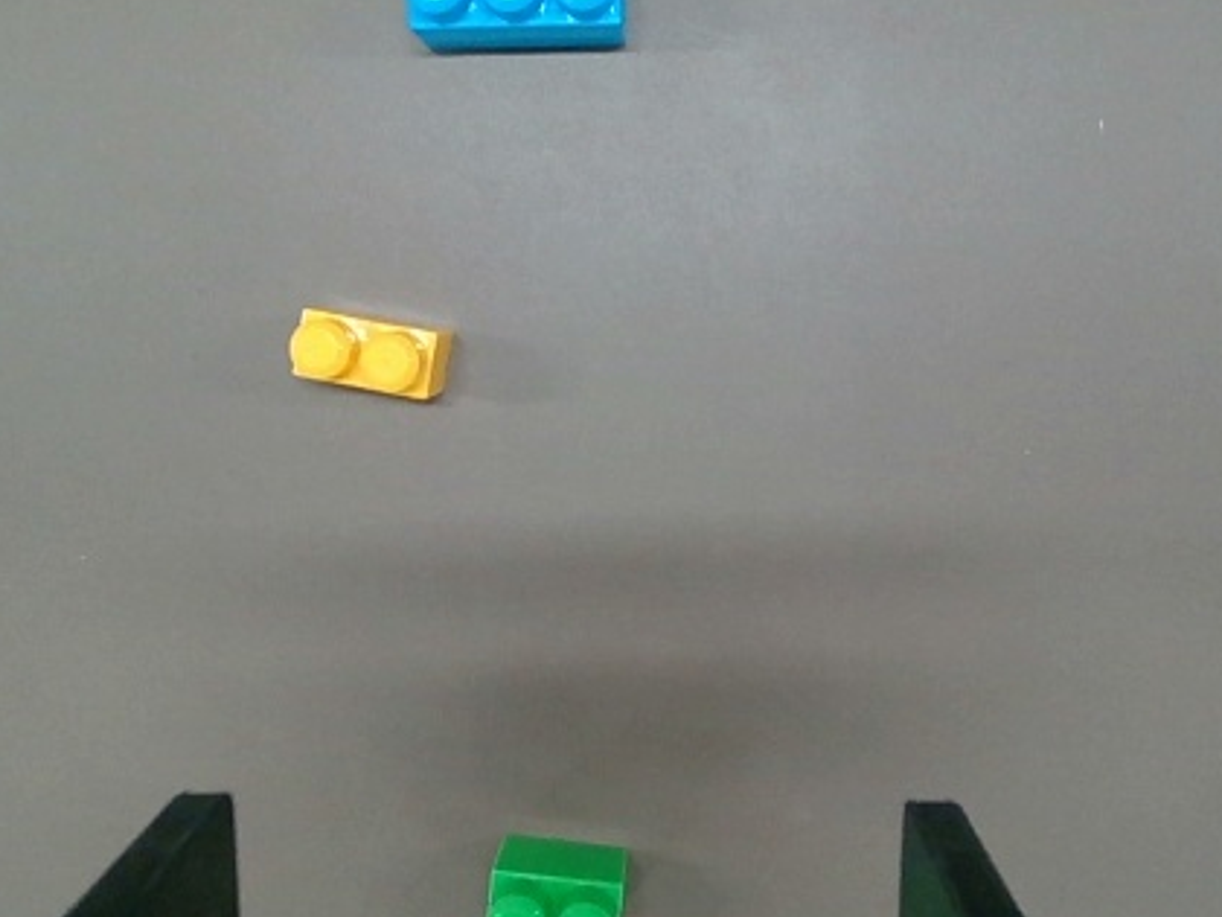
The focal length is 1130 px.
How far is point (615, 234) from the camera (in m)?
0.54
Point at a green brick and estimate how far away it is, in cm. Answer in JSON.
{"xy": [557, 892], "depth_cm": 52.5}
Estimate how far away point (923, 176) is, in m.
0.53
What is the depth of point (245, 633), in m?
0.56
